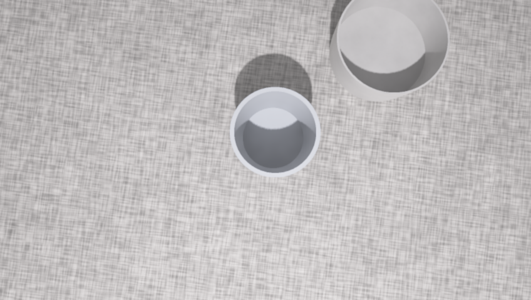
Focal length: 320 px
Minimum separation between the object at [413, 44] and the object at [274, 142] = 5.6 centimetres
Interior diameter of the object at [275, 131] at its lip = 7.4 centimetres
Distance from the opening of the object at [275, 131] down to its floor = 6.9 centimetres
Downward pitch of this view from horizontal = 88°
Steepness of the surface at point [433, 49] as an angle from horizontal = 87°
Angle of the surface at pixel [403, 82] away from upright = 90°
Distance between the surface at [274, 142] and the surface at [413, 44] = 19.1 centimetres
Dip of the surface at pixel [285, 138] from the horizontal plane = 0°
